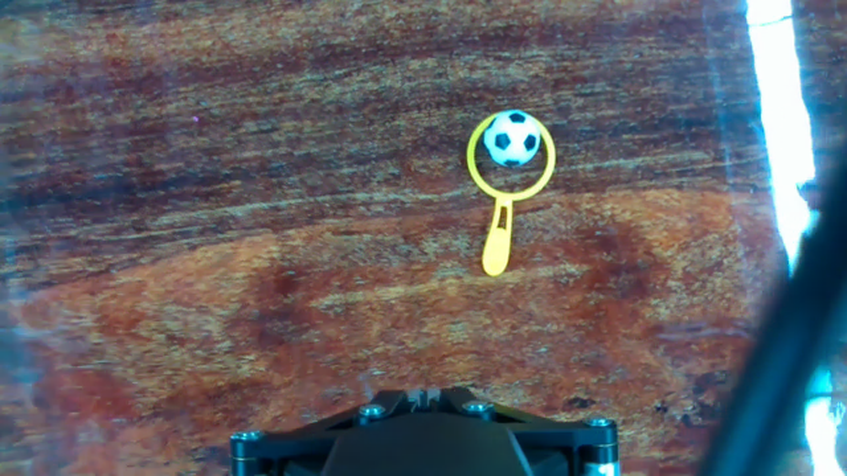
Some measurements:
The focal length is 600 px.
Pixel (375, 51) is 0.0 centimetres above the table.
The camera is 39.2 centimetres above the table.
